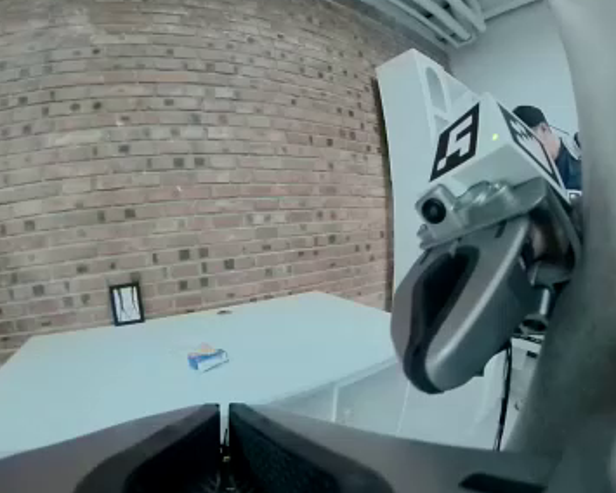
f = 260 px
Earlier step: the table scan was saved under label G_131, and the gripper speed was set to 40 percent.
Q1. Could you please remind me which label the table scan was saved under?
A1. The table scan was saved under the label G_131.

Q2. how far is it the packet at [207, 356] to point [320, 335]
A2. Going straight from the packet at [207, 356] to point [320, 335] covers 344mm.

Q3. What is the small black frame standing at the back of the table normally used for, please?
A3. Displaying a picture or print

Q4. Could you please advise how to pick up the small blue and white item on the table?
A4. Grip it gently by its sides

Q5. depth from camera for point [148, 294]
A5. The depth of point [148, 294] is 832mm.

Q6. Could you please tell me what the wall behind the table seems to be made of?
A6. The wall seems to be made of bricks.

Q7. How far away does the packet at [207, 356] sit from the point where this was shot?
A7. The depth of the packet at [207, 356] is 547mm.

